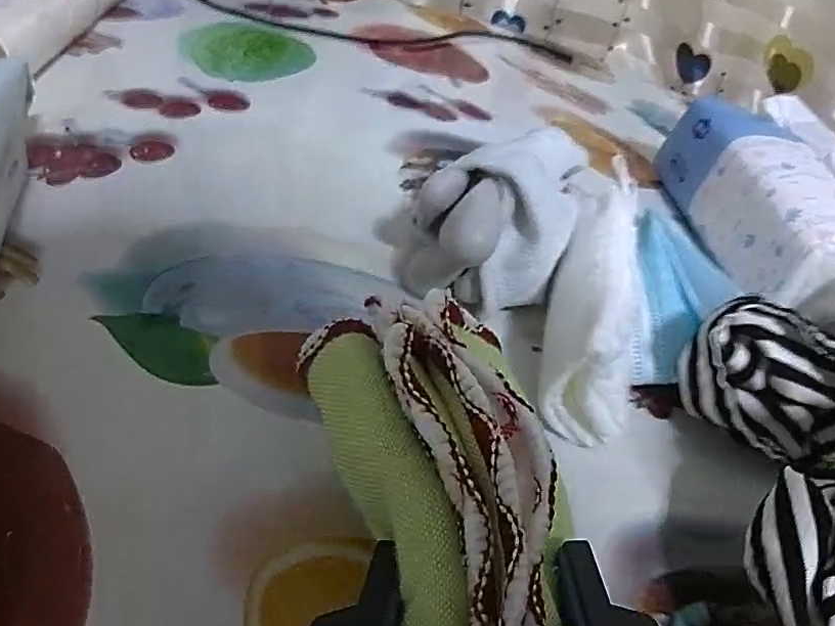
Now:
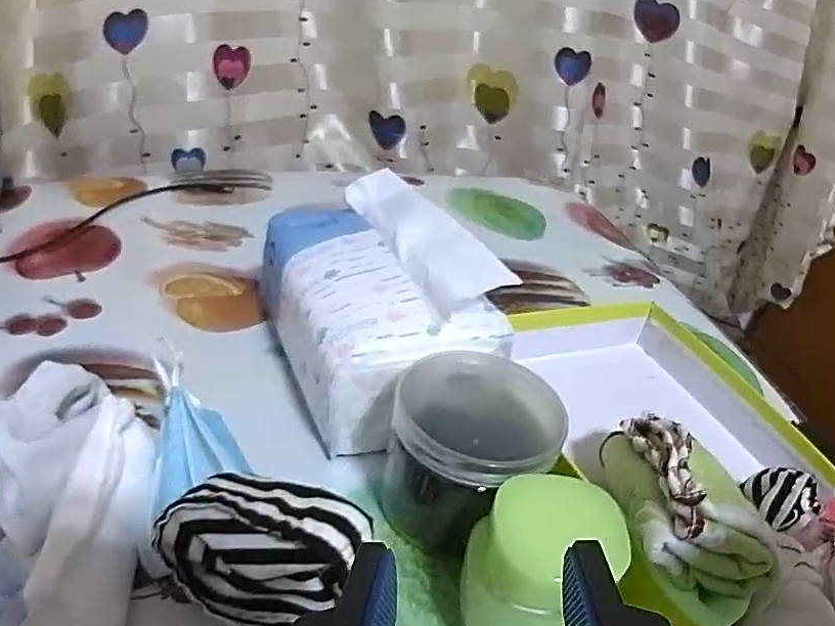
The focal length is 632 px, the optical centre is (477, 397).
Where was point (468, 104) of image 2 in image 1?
[762, 69]
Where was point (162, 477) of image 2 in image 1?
[648, 286]
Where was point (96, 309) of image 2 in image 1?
[486, 115]
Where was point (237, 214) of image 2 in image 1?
[591, 86]
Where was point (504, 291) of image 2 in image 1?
hidden
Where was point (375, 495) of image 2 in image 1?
hidden
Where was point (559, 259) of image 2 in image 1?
out of view
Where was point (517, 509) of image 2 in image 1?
out of view
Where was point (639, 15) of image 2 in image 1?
out of view
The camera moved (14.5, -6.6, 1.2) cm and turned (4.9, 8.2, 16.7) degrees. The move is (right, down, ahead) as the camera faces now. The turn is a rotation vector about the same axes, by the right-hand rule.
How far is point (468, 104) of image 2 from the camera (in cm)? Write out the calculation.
Match in image 1: (762, 69)
Lens distortion: too large to triangulate
Estimated depth ≈ 70.2 cm
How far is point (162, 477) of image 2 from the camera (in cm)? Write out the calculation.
Match in image 1: (648, 286)
Lens distortion: too large to triangulate
Estimated depth ≈ 22.5 cm
